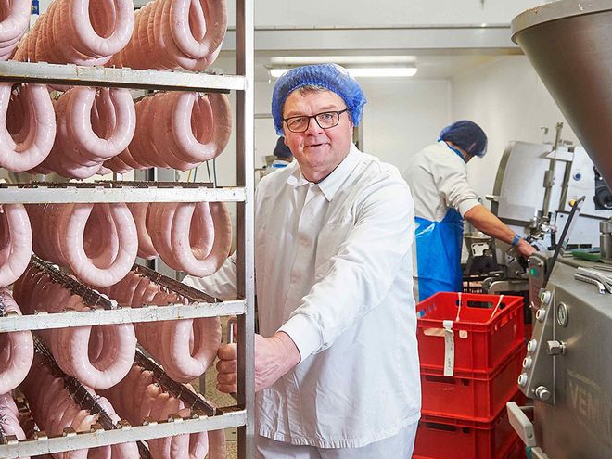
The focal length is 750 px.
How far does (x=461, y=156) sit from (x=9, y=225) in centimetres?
367

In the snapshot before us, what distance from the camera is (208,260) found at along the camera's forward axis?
1244 mm

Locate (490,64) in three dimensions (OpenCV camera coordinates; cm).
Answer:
(190, -170, 774)

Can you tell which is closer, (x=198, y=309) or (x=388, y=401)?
(x=198, y=309)

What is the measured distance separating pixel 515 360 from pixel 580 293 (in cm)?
146

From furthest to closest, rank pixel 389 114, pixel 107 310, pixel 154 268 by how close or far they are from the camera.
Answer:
pixel 389 114, pixel 154 268, pixel 107 310

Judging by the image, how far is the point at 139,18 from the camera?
132 centimetres

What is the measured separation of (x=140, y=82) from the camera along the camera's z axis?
3.54 ft

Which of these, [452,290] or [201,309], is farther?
[452,290]

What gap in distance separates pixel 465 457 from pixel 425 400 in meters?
0.27

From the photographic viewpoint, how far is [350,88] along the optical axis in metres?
1.98

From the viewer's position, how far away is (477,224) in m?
4.20

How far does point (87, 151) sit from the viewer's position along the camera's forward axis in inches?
45.0

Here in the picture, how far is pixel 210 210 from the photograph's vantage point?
1.25m

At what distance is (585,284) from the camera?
78.1 inches

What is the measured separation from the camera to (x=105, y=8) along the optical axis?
1152mm

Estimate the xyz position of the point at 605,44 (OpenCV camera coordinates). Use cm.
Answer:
(74, -46, 186)

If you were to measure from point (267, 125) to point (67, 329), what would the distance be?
7.64 m

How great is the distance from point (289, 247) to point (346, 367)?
0.37 m

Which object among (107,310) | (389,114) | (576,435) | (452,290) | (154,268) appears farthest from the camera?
(389,114)

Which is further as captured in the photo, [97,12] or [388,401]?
[388,401]

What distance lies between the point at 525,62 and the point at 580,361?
529cm

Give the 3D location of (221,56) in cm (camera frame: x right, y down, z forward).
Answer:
(-58, -118, 513)
